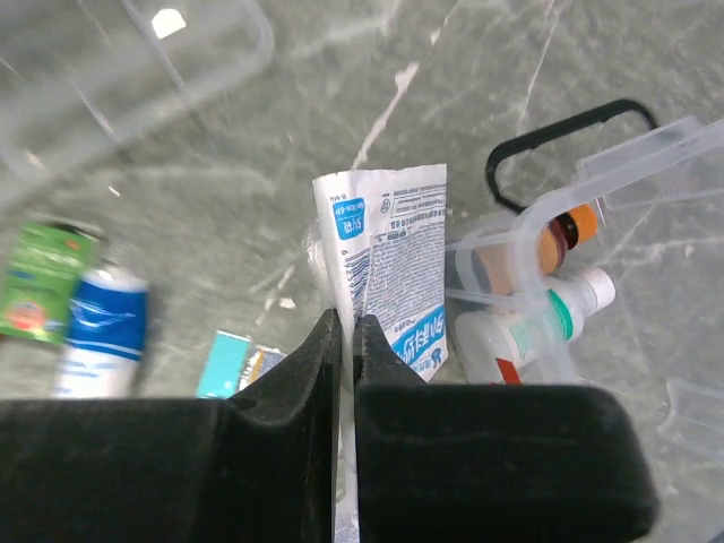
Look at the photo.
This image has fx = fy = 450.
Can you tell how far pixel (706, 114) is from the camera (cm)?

35.7cm

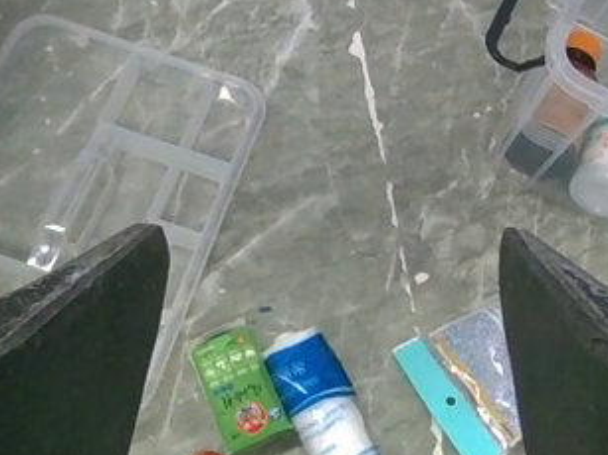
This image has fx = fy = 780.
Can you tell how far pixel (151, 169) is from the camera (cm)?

46.4cm

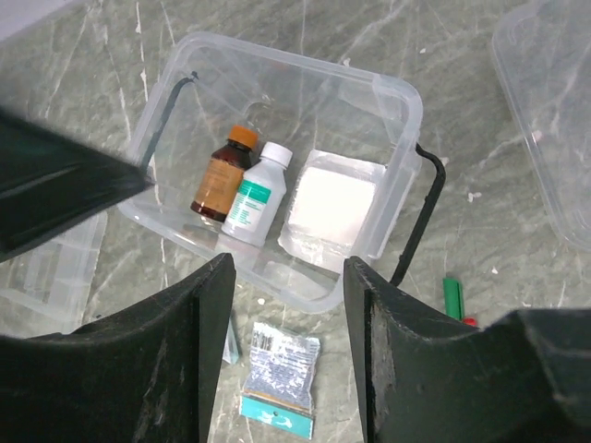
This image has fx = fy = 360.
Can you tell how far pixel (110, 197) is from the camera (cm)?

18.1cm

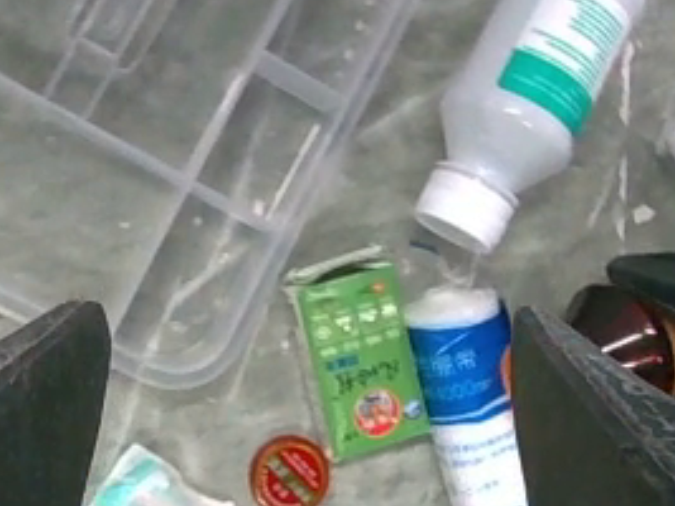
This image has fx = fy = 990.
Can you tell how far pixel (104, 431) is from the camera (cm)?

31.3cm

